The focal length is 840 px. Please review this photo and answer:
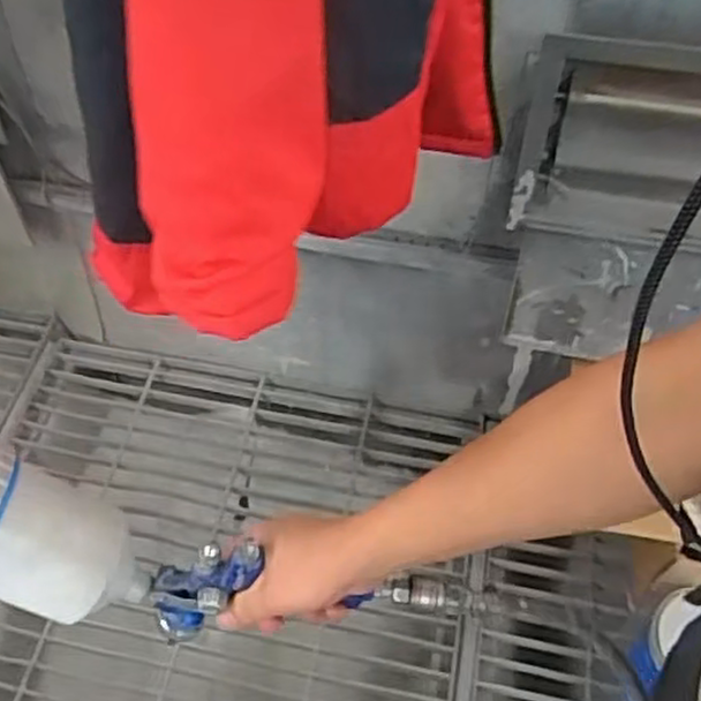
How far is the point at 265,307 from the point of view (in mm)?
457

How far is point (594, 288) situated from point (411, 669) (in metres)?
0.701

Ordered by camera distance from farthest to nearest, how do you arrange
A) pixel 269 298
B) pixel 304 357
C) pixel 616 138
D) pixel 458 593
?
1. pixel 304 357
2. pixel 616 138
3. pixel 458 593
4. pixel 269 298

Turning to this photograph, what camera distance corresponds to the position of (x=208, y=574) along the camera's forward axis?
605mm

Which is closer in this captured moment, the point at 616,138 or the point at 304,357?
the point at 616,138

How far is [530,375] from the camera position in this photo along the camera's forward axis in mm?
1601

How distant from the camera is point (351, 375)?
67.85 inches

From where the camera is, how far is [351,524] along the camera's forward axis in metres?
0.563

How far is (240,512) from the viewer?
5.221ft

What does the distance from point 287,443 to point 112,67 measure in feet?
3.658

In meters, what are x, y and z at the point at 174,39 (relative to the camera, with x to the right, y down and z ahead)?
(-0.084, -0.149, 0.391)

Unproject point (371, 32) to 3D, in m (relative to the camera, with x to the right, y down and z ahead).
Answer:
(0.013, -0.195, 0.507)

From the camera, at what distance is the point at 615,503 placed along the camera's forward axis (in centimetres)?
47.3

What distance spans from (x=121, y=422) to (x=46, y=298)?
1.066 feet

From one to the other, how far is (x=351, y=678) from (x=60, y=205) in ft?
3.108

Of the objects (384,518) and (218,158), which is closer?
(218,158)

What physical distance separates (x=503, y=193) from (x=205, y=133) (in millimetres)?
913

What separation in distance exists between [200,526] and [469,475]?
3.779 feet

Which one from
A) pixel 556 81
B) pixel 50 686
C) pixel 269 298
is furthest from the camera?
pixel 50 686

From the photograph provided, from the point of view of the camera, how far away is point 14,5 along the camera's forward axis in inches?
46.49

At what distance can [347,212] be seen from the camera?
0.628 m

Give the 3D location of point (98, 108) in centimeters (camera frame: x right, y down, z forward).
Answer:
(-20.9, -20.0, 67.9)
